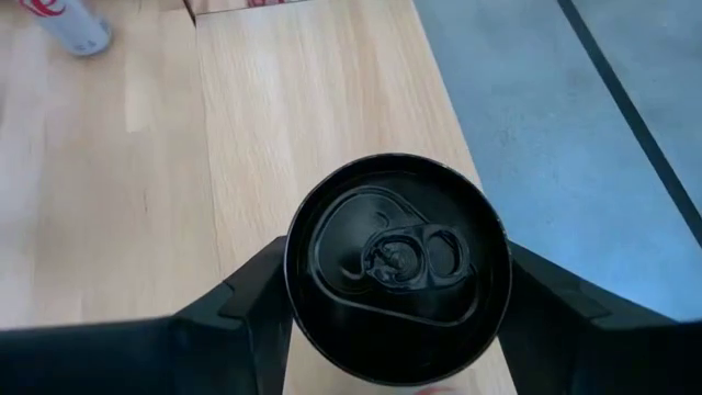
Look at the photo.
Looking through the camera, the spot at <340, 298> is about 3.5 inches away.
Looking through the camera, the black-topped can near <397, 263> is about 3.5 inches away.
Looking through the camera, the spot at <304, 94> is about 11.3 inches away.
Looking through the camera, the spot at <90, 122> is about 17.0 inches away.
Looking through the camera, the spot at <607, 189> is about 52.3 inches away.
